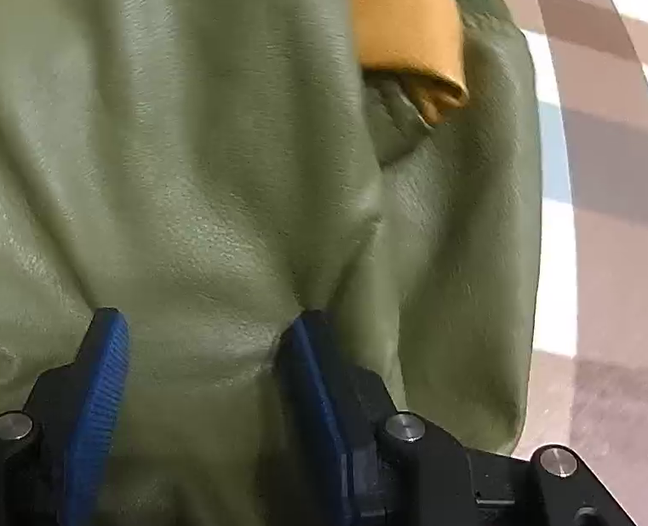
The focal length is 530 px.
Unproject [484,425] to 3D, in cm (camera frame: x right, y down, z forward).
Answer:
(4.0, 3.9, 11.9)

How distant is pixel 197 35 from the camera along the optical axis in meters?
0.114

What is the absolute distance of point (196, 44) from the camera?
11.4cm

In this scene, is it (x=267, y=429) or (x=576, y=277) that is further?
(x=576, y=277)

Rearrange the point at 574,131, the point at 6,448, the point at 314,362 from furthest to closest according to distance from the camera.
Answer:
the point at 574,131 > the point at 314,362 > the point at 6,448

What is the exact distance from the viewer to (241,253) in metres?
0.117

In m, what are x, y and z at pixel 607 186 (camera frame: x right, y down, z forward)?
(0.118, -0.026, 0.193)

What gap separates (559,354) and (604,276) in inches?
1.46

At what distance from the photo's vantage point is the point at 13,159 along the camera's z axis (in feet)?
0.341

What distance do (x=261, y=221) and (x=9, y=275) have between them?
59 mm

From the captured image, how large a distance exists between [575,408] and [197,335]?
0.112 metres

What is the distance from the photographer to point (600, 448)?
13.6 cm

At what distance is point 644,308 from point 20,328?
0.622ft

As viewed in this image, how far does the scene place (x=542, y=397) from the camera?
14.7cm

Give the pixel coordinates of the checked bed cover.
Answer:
[642, 144]

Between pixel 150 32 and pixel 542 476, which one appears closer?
pixel 542 476

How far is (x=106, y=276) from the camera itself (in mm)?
111

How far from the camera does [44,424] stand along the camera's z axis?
7.2cm

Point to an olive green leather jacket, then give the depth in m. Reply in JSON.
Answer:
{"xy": [114, 110], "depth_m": 0.110}
